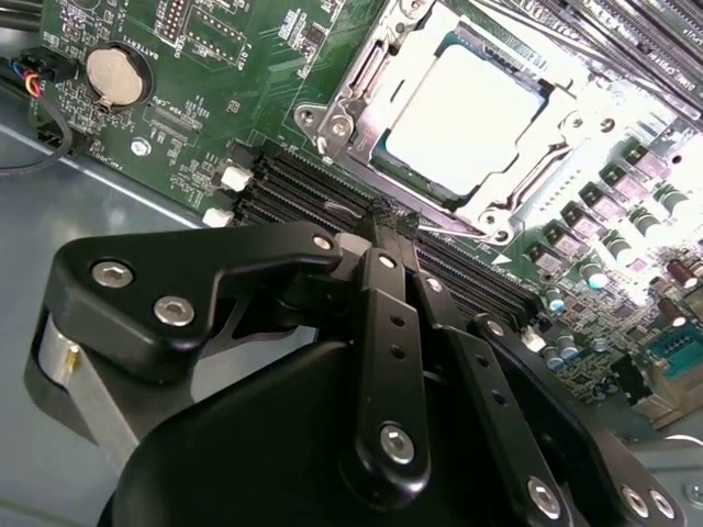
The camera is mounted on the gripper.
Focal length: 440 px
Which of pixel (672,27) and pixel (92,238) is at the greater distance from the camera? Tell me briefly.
Pixel (672,27), I'd say.
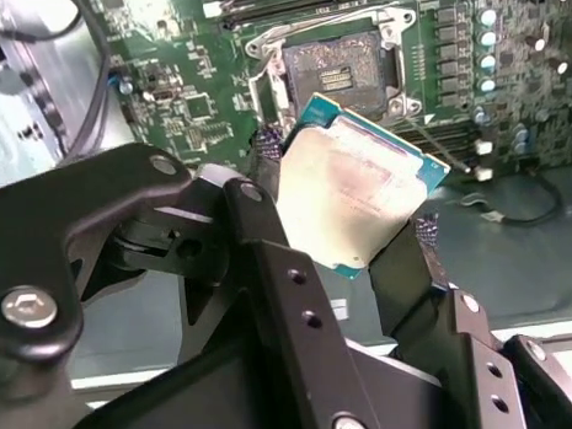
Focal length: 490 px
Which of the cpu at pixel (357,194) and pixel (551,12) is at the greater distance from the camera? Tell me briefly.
Pixel (551,12), I'd say.
